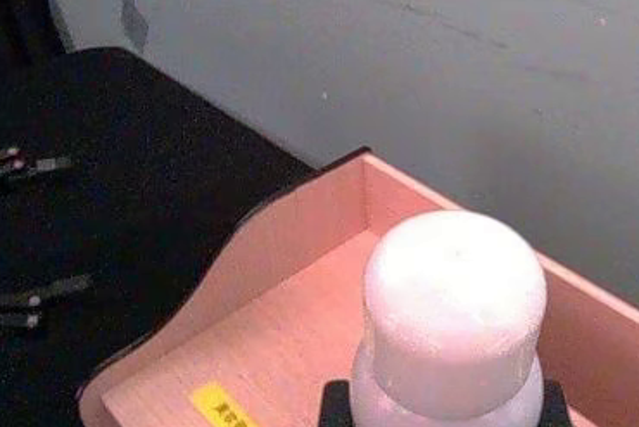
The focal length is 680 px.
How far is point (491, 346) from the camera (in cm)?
11.3
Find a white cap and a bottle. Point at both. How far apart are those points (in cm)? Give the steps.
White cap: pixel (455, 282), depth ≈ 11.8 cm
Bottle: pixel (446, 391), depth ≈ 12.0 cm
Gap in the image plane ≈ 2.0 cm
Depth gap = 12.0 − 11.8 = 0.2 cm
Straight-line distance = √(gap in the image plane² + depth gap²) = √(2.0² + 0.2²) = 2.0 cm
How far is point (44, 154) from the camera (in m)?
0.639
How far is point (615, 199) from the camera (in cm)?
39.2
